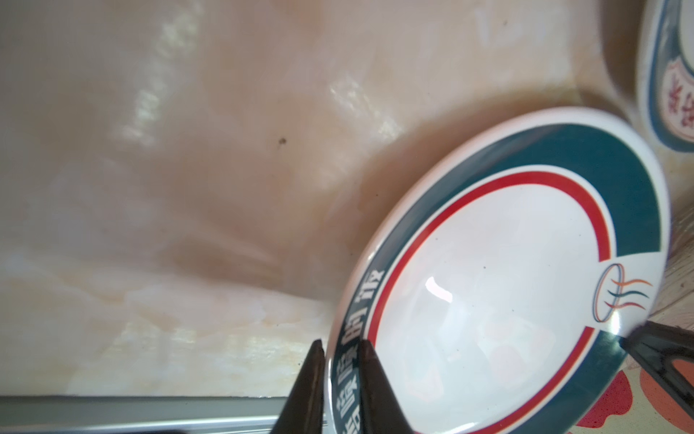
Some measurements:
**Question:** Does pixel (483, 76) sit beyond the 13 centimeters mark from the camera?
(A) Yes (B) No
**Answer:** B

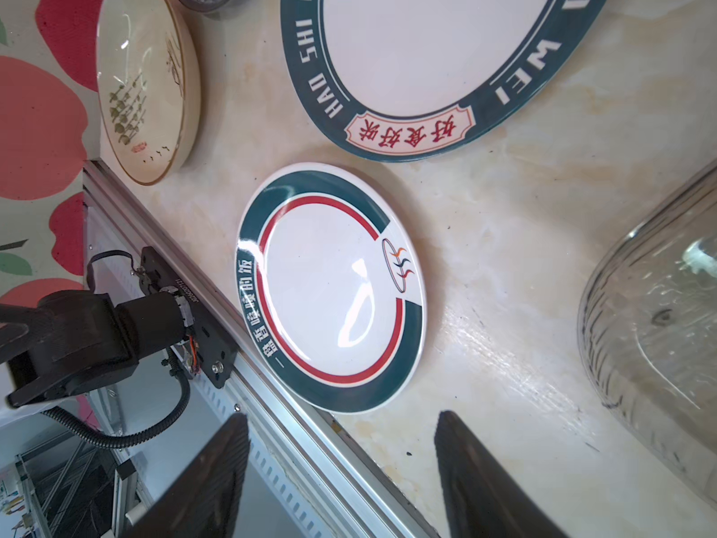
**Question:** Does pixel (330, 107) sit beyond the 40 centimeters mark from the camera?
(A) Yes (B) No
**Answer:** B

